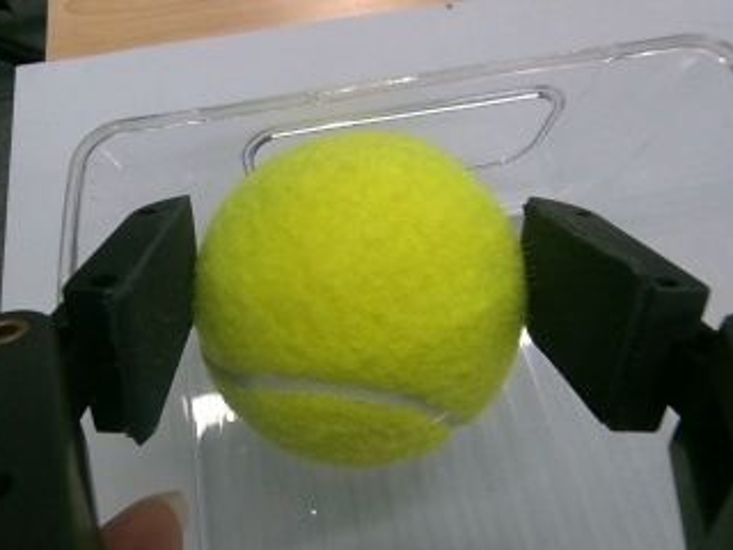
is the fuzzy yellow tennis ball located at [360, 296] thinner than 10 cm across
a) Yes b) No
a) Yes
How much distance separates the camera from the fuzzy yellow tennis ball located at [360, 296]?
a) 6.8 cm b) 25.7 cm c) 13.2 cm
a) 6.8 cm
